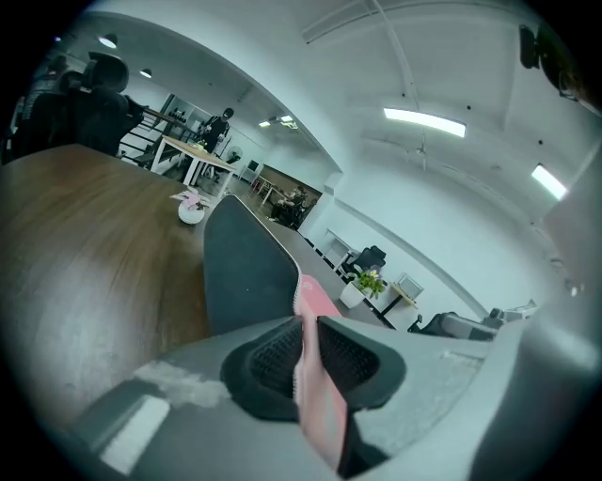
Input: Estimate the distance from the camera to the spot at pixel <202, 266>. Round it. Write numbers in words.
Output: Twenty-two centimetres.
Input: From where the camera stands, is the spot at pixel <281, 114> or the spot at pixel <370, 123> closer?
Output: The spot at pixel <370, 123>.
Input: Is the spot at pixel <278, 131> at a shallower depth than the spot at pixel <291, 201>? Reply YES or NO.
Output: NO.
Input: Estimate the depth separation of the spot at pixel <335, 189> relative to the spot at pixel <377, 176>. Round it. Write numbers in words.
Output: Fifty-one centimetres.
Input: How far apart are the spot at pixel <291, 201> and the spot at pixel <278, 131> in real space, point to point? Round it. Write numbers in words.
Output: Four hundred five centimetres.
Input: Measure the spot at pixel <281, 114> to the spot at pixel <202, 266>, straight line. Round it. Write numbers in words.
Output: Five hundred twenty-one centimetres.
